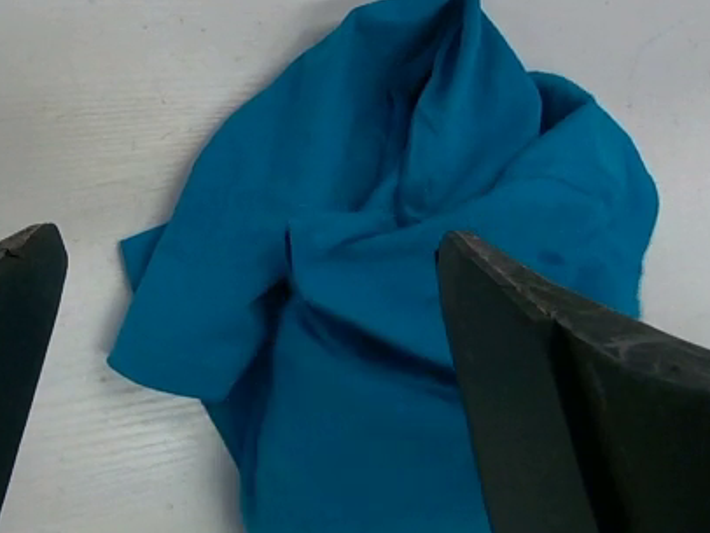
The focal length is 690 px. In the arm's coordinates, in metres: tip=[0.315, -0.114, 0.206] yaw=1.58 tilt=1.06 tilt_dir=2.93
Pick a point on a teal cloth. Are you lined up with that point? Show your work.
Teal cloth: at (287, 308)
Spot straight below the gripper: (122, 253)
Offset right in the image ≈ 0.068 m
Offset up in the image ≈ -0.025 m
Image right, in the arm's axes = (cos(yaw), sin(yaw)) = (cos(1.58), sin(1.58)) = (-0.009, 1.000)
Image up, in the arm's axes = (-sin(yaw), cos(yaw)) = (-1.000, -0.009)
Move = offset right × image right + offset up × image up = 0.068 × (-0.009, 1.000) + (-0.025) × (-1.000, -0.009) = (0.024, 0.068) m
Target = tip + move = (0.315, -0.114) + (0.024, 0.068) = (0.339, -0.046) m
Length of the move = √(0.024² + 0.068²) = 0.072 m
Lined up (within 0.02 m)? 0.072 ≥ 0.02, so no
